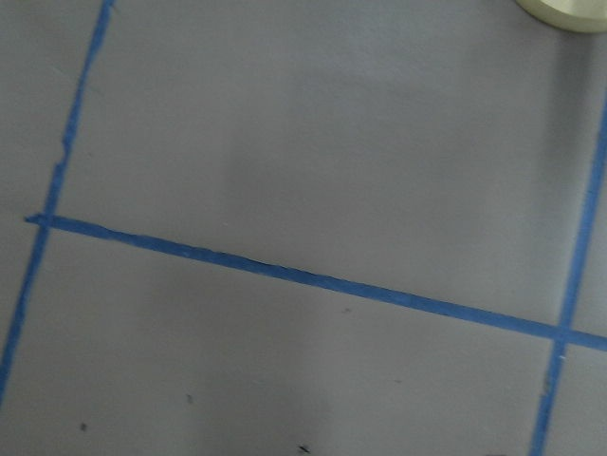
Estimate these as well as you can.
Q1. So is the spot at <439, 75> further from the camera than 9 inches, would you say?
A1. Yes

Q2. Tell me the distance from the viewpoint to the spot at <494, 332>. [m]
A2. 0.323 meters

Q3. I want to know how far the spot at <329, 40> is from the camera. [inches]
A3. 13.4 inches

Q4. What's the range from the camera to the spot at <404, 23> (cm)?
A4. 33.8 centimeters

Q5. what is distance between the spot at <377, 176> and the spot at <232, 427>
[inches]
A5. 8.5 inches

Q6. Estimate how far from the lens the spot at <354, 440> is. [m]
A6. 0.322 meters

